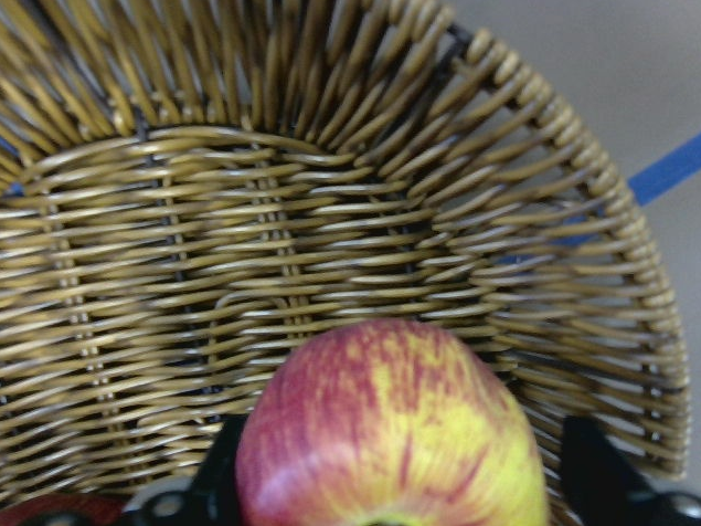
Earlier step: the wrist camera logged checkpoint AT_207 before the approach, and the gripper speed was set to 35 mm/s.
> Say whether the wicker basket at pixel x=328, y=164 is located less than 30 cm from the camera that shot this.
yes
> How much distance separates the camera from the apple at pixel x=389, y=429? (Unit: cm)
10.4
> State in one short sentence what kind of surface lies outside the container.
It is a plain grey surface with a strip of blue tape on it.
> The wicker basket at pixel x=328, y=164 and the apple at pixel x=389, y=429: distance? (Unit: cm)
9.6
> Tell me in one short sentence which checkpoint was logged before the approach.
The checkpoint logged before the approach was AT_207.
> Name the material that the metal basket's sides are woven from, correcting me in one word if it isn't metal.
Wicker
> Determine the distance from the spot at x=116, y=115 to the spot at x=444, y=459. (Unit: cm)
14.0
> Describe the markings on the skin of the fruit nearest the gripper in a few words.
Red streaks over yellow
